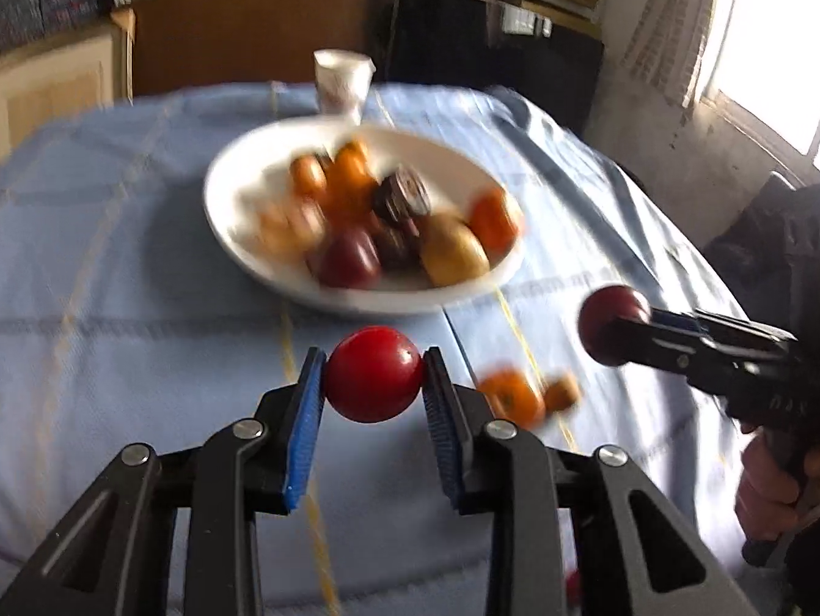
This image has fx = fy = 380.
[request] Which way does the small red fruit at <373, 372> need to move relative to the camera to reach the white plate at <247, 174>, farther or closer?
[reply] Farther
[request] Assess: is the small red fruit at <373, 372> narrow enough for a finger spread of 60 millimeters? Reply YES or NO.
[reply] YES
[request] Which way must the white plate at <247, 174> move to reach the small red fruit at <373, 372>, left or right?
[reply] Right
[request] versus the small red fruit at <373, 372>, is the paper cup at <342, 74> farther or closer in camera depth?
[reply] Farther
